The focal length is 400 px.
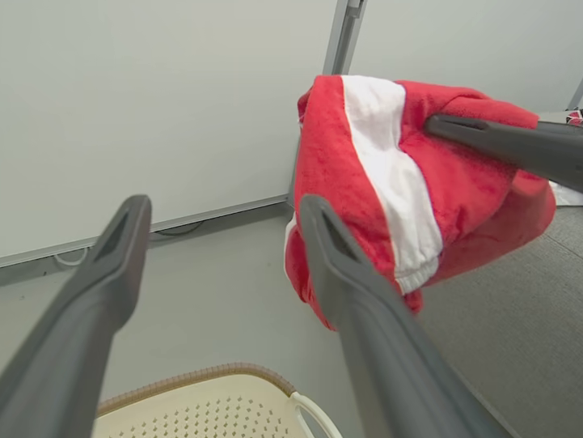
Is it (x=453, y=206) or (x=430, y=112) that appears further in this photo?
(x=430, y=112)

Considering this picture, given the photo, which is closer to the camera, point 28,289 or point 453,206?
point 453,206

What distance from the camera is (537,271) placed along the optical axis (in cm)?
45.8

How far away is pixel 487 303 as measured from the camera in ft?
1.648

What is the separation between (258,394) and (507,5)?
103.7cm

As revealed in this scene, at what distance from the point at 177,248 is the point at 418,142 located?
28.05 inches

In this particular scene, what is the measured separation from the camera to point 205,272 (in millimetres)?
799

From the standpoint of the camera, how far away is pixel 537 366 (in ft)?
1.523

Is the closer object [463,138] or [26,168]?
[463,138]

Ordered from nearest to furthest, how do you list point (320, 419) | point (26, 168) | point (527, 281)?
point (320, 419), point (527, 281), point (26, 168)

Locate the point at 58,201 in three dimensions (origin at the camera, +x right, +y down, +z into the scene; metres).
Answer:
(-0.392, -0.027, 0.620)

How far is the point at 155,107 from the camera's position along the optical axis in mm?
623

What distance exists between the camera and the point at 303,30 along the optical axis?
2.311 feet

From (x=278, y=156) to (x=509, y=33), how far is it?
708 mm

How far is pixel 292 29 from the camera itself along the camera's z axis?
0.688 m

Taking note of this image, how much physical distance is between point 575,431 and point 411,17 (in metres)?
0.745

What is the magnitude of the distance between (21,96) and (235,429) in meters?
0.530

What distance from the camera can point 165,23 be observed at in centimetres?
55.5

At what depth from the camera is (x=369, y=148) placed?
19.5cm

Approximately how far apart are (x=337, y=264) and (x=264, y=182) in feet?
2.622

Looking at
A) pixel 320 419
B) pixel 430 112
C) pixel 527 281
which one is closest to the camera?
pixel 430 112

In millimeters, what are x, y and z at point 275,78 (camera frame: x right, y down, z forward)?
(-30, -265, 730)

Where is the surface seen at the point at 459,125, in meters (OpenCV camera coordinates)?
(0.080, -0.046, 0.199)
